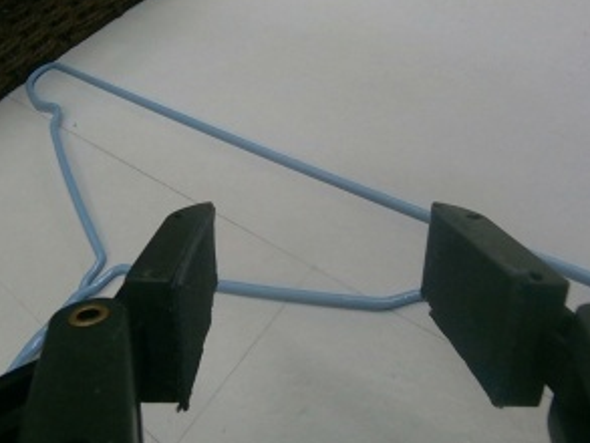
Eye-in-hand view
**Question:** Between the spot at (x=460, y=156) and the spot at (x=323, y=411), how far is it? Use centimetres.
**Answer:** Approximately 13.8 cm.

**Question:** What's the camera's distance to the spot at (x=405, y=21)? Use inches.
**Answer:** Close to 11.6 in.

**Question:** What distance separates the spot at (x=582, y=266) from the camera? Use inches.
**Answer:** Maybe 6.9 in.

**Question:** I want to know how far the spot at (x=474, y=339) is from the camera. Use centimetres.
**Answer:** It's about 8.4 cm away.

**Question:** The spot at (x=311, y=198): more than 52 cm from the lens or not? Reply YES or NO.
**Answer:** NO

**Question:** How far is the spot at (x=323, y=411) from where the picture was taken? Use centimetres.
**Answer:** 16.0 cm, roughly.

